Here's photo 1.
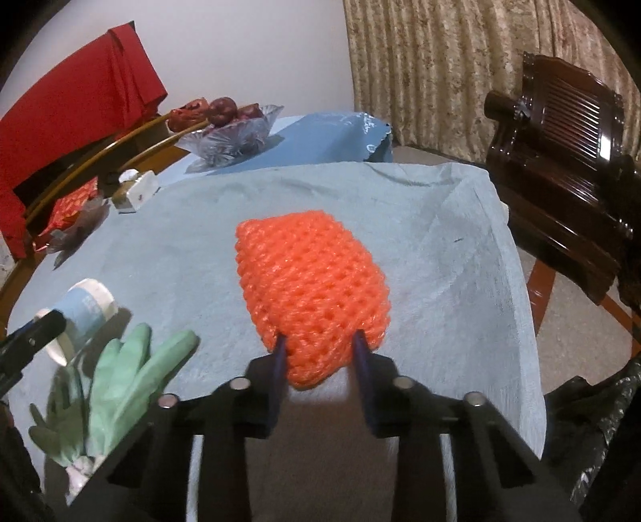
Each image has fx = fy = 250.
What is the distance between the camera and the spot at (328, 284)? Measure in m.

0.13

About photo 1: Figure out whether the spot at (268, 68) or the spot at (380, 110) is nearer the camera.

spot at (268, 68)

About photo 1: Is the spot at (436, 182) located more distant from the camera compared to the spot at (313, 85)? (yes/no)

no

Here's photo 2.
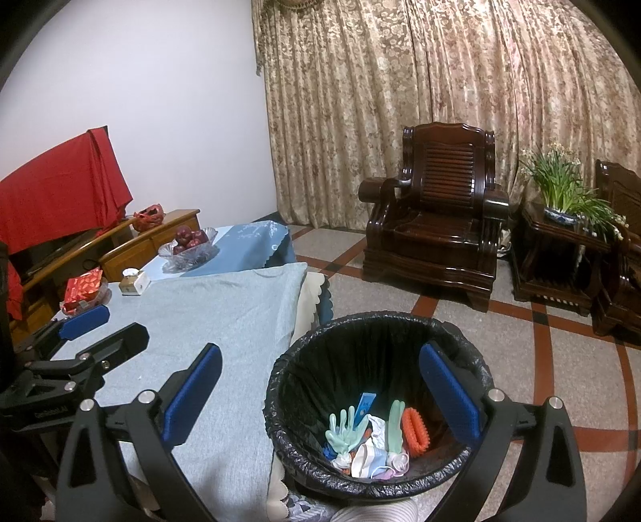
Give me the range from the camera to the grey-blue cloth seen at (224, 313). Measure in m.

0.57

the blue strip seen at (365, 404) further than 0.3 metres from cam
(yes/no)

yes

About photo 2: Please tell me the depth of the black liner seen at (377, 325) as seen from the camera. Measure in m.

0.46

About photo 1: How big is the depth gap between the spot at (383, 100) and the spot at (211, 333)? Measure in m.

1.58

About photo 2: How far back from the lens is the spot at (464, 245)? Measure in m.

1.08

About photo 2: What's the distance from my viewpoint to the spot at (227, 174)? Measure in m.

2.17

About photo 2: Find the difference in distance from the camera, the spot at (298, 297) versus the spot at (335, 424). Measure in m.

0.12

